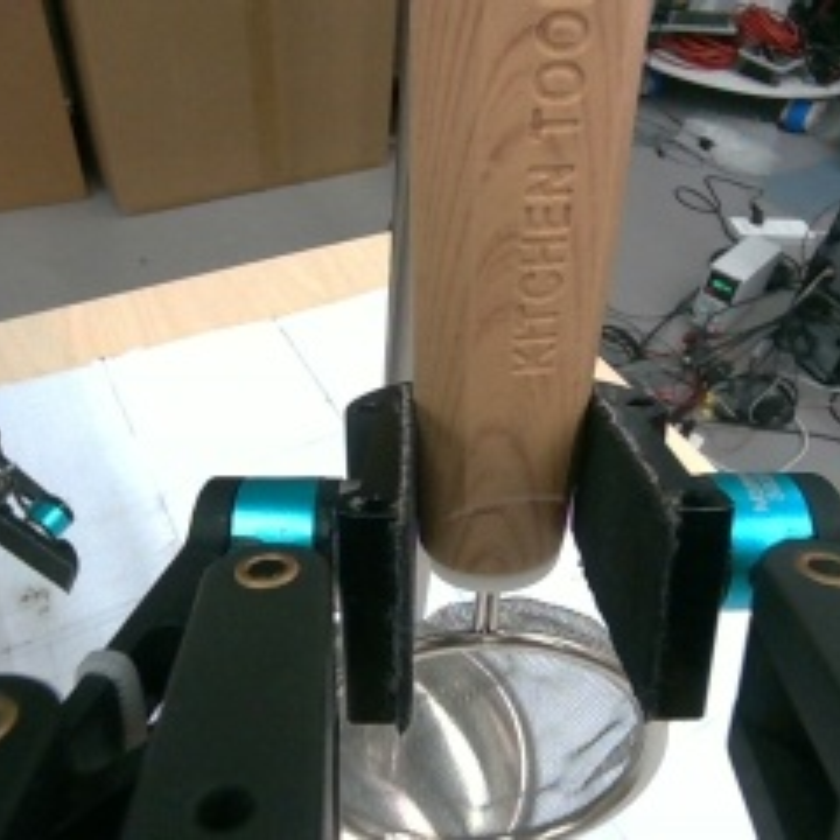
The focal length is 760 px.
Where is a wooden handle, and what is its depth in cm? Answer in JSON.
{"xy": [526, 64], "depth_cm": 7.7}
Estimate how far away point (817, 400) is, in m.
1.596
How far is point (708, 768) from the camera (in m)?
0.366
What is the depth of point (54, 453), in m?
0.471
